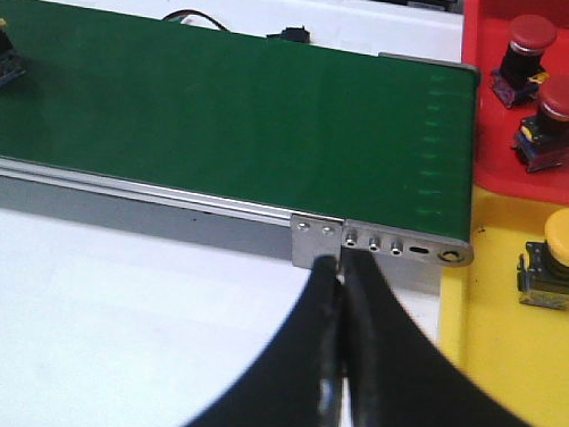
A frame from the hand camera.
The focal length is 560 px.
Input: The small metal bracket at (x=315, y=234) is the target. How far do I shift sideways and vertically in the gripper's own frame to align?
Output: left: 0.8 in and down: 4.3 in
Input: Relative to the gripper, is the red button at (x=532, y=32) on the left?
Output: no
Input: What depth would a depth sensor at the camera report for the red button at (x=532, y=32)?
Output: about 17.5 in
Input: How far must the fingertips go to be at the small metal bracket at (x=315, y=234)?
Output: about 9.5 in
